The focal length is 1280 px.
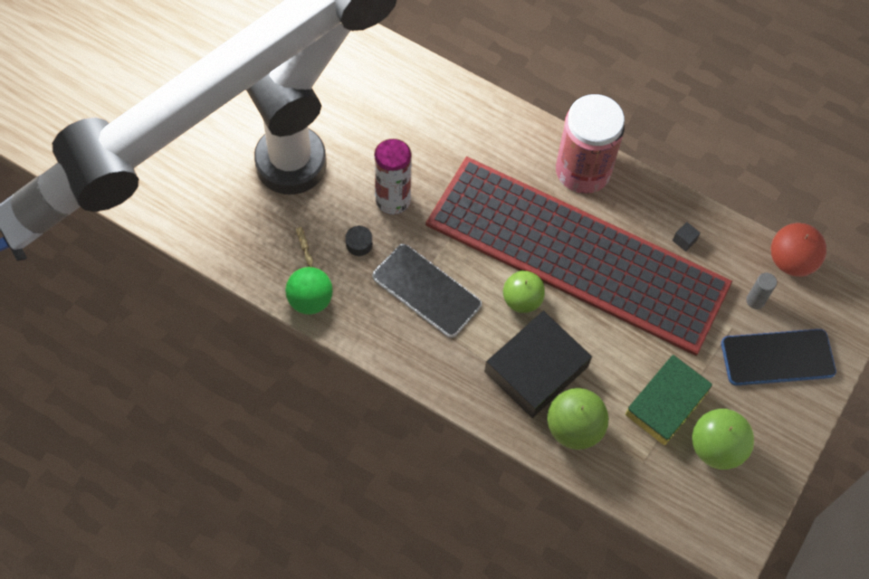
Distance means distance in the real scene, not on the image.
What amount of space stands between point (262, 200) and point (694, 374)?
2.215ft

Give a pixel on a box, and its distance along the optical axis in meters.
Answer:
[538,364], 1.752 meters

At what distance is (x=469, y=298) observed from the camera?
1.828m

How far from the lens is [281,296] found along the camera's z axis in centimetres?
183.1

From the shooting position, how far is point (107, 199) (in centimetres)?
162.1

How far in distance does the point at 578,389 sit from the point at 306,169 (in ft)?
1.703

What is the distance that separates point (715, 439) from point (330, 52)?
71.6 centimetres

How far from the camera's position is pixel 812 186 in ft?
9.863

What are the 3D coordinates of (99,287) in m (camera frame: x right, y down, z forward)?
(-0.745, -0.005, 2.844)

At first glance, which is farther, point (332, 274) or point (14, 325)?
point (14, 325)

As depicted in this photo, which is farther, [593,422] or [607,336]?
[607,336]

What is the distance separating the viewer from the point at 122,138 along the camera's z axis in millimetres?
1594

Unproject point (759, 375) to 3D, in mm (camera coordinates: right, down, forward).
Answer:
(455, 121, 1789)

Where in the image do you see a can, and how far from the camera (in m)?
[393,175], 1.787 m

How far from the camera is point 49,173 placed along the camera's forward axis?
1.620m

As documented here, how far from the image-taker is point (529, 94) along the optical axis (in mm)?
3095

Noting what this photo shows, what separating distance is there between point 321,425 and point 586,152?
1.127m

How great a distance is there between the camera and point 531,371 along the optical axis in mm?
1747

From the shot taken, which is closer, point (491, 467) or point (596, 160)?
point (596, 160)
